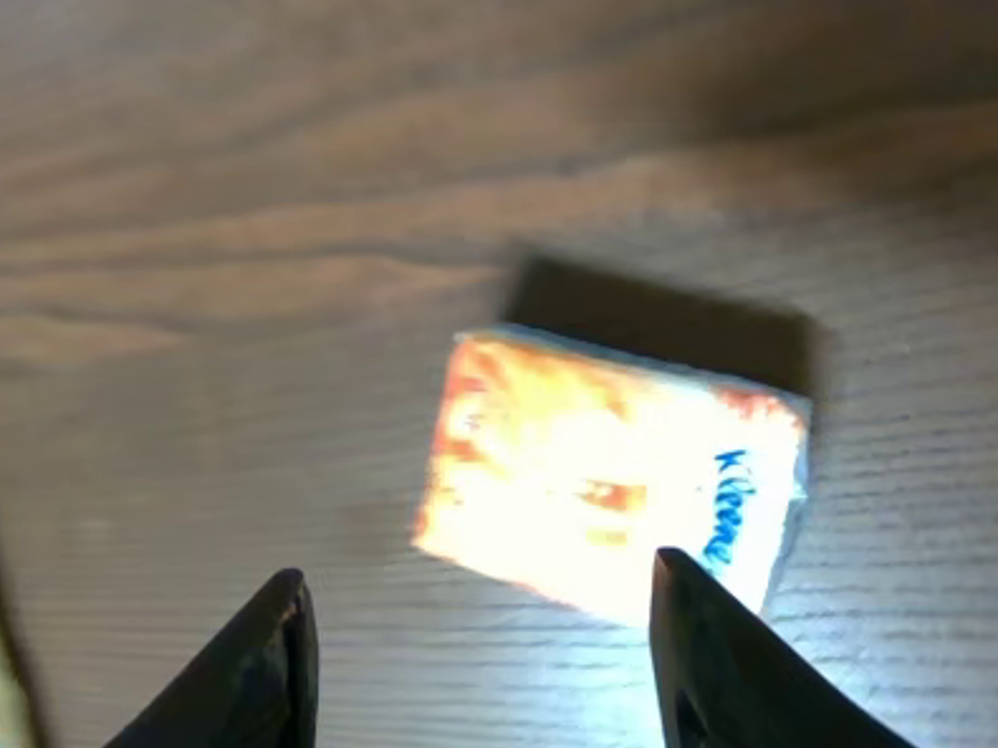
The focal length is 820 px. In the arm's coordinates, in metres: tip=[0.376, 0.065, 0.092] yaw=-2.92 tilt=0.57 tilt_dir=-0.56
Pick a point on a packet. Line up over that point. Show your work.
Packet: pixel (612, 456)
Spot straight below the gripper: (614, 491)
Gap right in the image ≈ -0.001 m
Gap up in the image ≈ 0.006 m
Image right, in the arm's axes = (cos(yaw), sin(yaw)) = (cos(-2.92), sin(-2.92)) = (-0.976, -0.220)
Image up, in the arm's axes = (-sin(yaw), cos(yaw)) = (0.220, -0.976)
Move = gap right × image right + gap up × image up = -0.001 × (-0.976, -0.220) + 0.006 × (0.220, -0.976) = (0.002, -0.006) m
Goal = tip + move = (0.376, 0.065) + (0.002, -0.006) = (0.378, 0.059) m
Length of the move = √(0.002² + (-0.006)²) = 0.006 m
Lined up before the move (within 0.02 m)? 0.006 < 0.02, so yes
